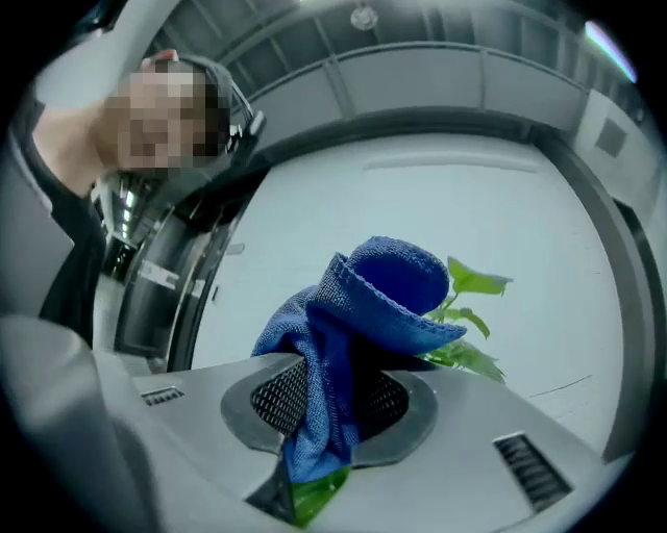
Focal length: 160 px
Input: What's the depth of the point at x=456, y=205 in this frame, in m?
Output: around 0.87 metres
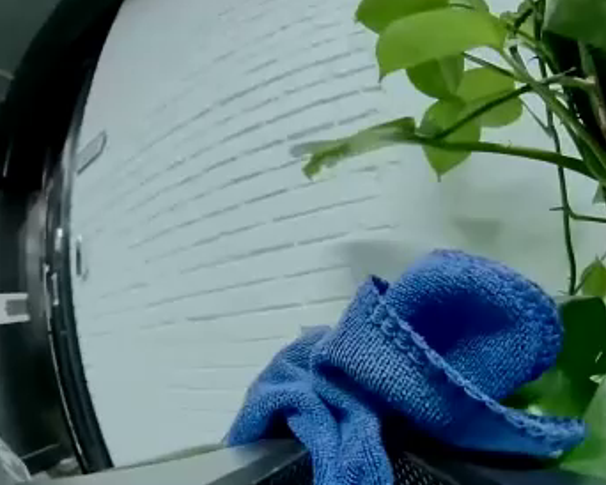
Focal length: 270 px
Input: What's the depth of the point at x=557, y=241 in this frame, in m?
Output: around 0.38 metres
